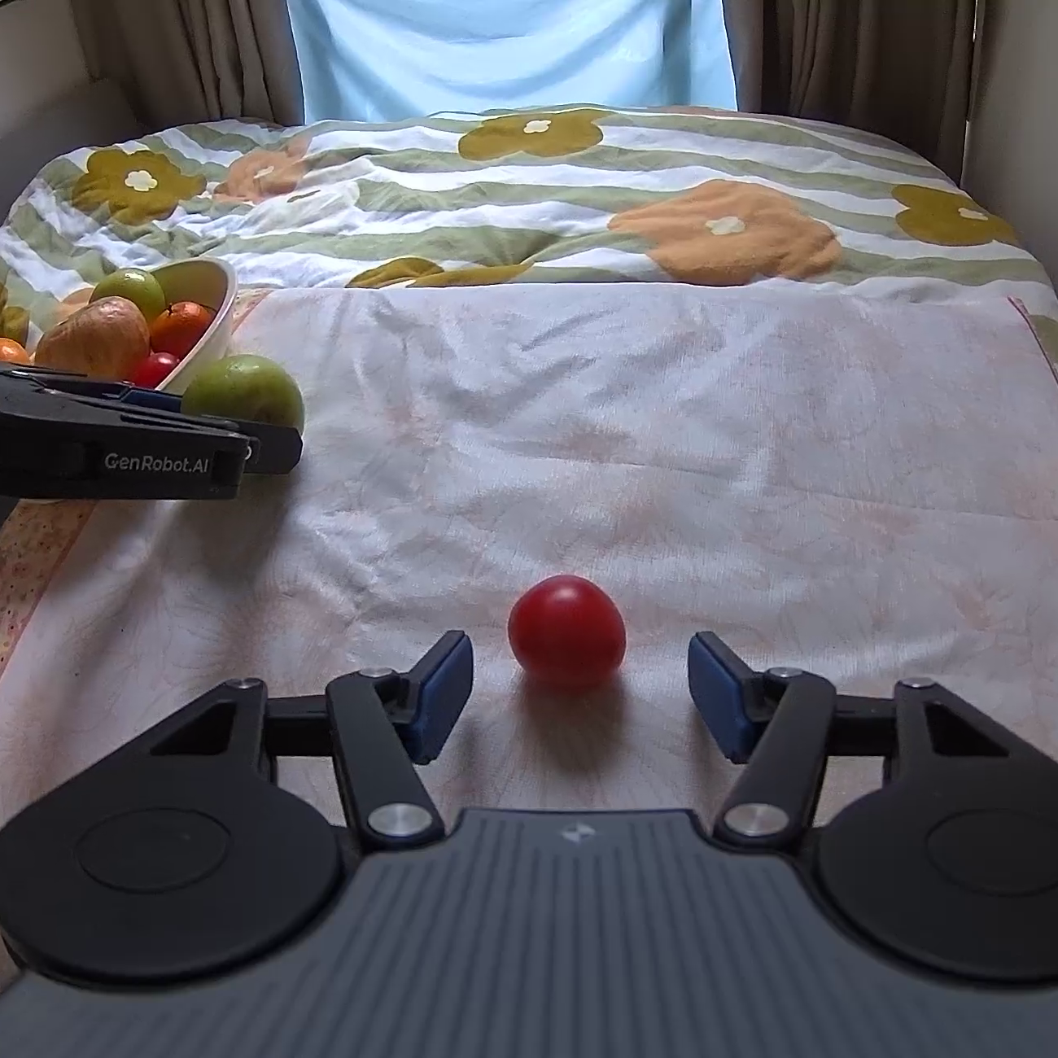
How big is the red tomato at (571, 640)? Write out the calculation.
Actual size: about 3.3 cm
Endpoints: (537, 584), (599, 687)
Size in pixels = sqrt((599 - 537)^2 + (687 - 584)^2) = 120 px
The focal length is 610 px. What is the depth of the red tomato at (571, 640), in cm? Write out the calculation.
Depth = focal length * actual size / size in pixels = 610 * 3.3 / 120 = 16.8 cm
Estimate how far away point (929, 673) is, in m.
0.160
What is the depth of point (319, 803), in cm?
13.8
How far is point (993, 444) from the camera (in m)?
0.210
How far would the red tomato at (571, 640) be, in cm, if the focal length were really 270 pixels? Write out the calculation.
Depth = focal length * actual size / size in pixels = 270 * 3.3 / 120 = 7.4 cm
